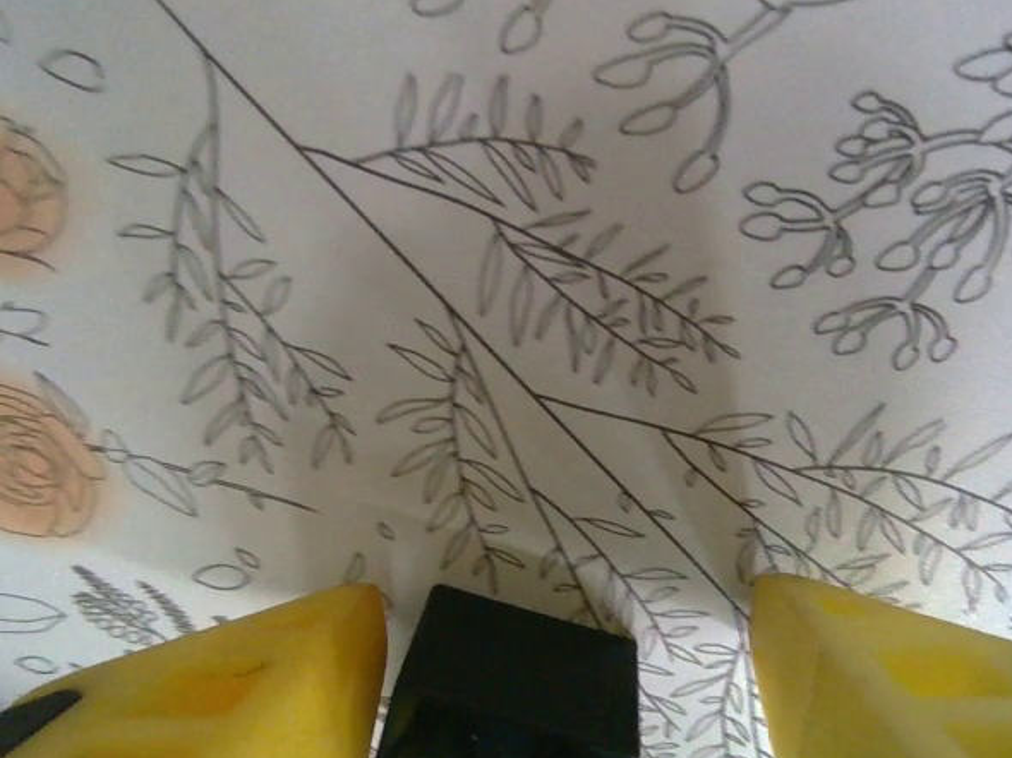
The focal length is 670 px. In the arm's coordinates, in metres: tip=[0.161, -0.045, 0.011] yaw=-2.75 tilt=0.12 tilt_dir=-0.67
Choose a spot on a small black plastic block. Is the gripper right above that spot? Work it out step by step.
Small black plastic block: pixel (508, 691)
Going straight down, the gripper lands at: (567, 612)
Error right in the picture: about -0.008 m
Error up in the picture: about -0.003 m
Picture right, in the arm's axes = (cos(yaw), sin(yaw)) = (cos(-2.75), sin(-2.75)) = (-0.924, -0.382)
Picture up, in the arm's axes = (-sin(yaw), cos(yaw)) = (0.382, -0.924)
Move = error right * picture right + error up * picture up = -0.008 * (-0.924, -0.382) + (-0.003) * (0.382, -0.924) = (0.006, 0.006) m
New position = tip + move = (0.161, -0.045) + (0.006, 0.006) = (0.167, -0.039) m
Length of the move = sqrt(0.006^2 + 0.006^2) = 0.008 m
Lined up (within 0.02 m)? 0.008 < 0.02, so yes
